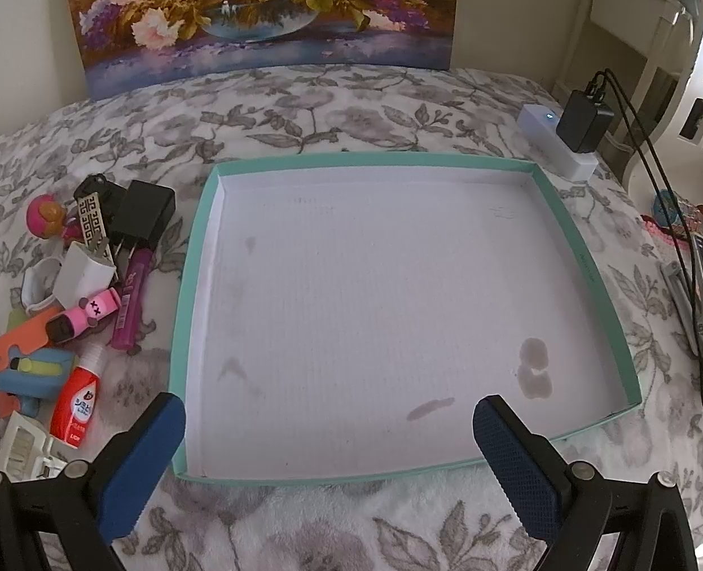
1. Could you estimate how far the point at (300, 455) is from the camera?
Roughly 6.8 in from the viewpoint.
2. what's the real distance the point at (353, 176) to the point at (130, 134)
Roughly 11.5 in in a straight line.
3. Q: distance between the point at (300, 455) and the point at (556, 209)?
Roughly 10.8 in.
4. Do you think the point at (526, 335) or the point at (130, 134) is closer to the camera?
Closer: the point at (526, 335)
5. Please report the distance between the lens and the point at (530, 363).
About 8.1 in.
